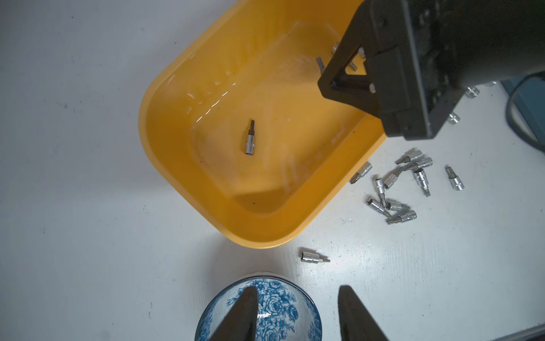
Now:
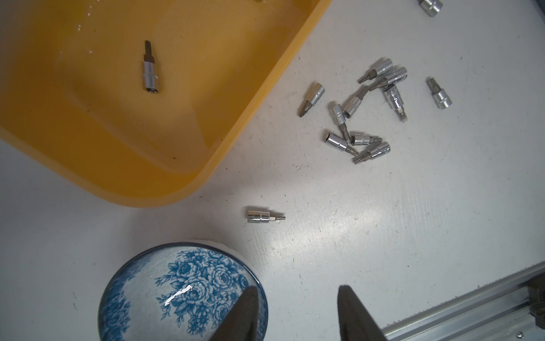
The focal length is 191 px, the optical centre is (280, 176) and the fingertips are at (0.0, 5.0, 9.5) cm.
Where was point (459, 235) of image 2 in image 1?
[466, 293]
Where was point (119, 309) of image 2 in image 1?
[207, 323]
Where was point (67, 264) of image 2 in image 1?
[152, 277]
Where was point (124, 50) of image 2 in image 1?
[235, 123]
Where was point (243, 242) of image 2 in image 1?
[293, 276]
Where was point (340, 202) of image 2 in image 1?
[373, 253]
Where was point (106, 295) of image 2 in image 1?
[206, 310]
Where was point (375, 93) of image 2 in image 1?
[407, 173]
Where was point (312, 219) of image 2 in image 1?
[350, 264]
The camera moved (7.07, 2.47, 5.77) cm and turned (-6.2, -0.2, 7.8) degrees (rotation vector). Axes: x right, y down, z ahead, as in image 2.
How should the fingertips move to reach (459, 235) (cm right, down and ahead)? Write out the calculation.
Match in image 1: (466, 293)
Lens distortion: small, but non-square pixels can throw off triangulation
Depth by eye ≈ 23.3 cm
Right of the camera ≈ 21.8 cm
Down from the camera ≈ 6.7 cm
From the fingertips = (right, down, depth) − fingertips = (21.8, 6.7, 23.3) − (0.0, 5.0, 9.5) = (21.8, 1.7, 13.8) cm
Between the fingers? no
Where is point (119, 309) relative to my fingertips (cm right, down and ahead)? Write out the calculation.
Match in image 1: (207, 323)
Lens distortion: small
Without the rotation = (207, 323) rotated by (6.2, 0.2, -7.8) degrees = (231, 300)
Disparity in x = 231 − 119 = 112 px
Pixels from centre = 231 − 280 = -49 px
Depth = (focal length × move right − pixels from centre × move ahead) ÷ disparity = (191 × 7.07 − (-49) × 5.77) ÷ 112 = (1350.37 − (-282.73)) ÷ 112 = 1633.1 ÷ 112 = 14.6 cm
Right of the camera ≈ -12.4 cm
Down from the camera ≈ 9.5 cm
From the fingertips = (right, down, depth) − fingertips = (-12.4, 9.5, 14.6) − (0.0, 5.0, 9.5) = (-12.4, 4.5, 5.1) cm
Between the fingers? no
